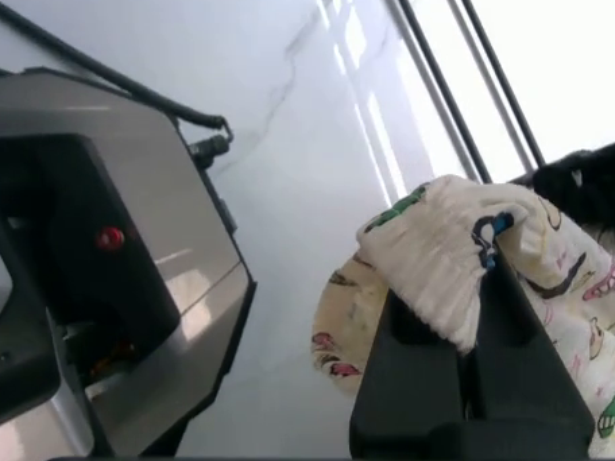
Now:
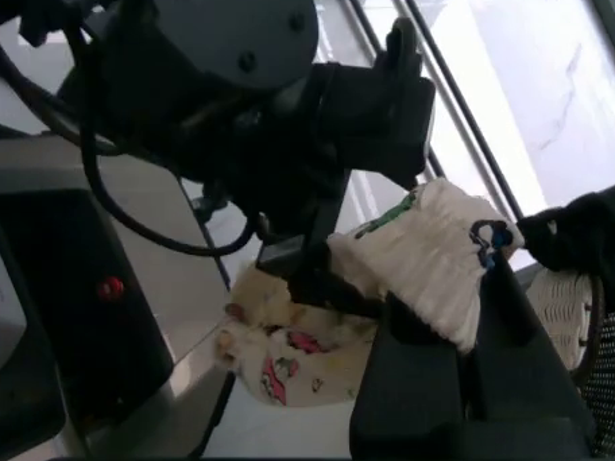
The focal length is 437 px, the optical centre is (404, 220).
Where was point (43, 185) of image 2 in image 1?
[30, 130]
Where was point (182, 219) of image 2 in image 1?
[181, 165]
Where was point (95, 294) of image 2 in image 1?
[93, 245]
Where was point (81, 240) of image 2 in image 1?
[76, 188]
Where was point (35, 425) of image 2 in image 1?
[30, 387]
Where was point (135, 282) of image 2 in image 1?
[135, 232]
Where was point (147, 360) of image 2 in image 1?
[153, 311]
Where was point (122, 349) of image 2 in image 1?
[127, 300]
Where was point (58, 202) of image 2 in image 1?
[48, 148]
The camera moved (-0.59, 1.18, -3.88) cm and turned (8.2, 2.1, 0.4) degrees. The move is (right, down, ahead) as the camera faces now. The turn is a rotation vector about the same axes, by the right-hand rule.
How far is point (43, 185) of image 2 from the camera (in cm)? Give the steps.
In image 1: (30, 130)
Lens distortion: too large to triangulate
Depth ≈ 51.1 cm
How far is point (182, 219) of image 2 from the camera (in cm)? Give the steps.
In image 1: (181, 165)
Lens distortion: small
Without the rotation = (181, 165) rotated by (-8.2, -2.1, -0.4) degrees = (162, 229)
Disparity in x = 162 − 182 = -20 px
Pixels from centre = 162 − 404 = -242 px
Depth = (focal length × move right − pixels from centre × move ahead) ÷ disparity = (437 × (-0.59) − (-242) × (-3.88)) ÷ (-20) = (-257.83 − 938.96) ÷ (-20) = -1196.79 ÷ (-20) = 59.8 cm
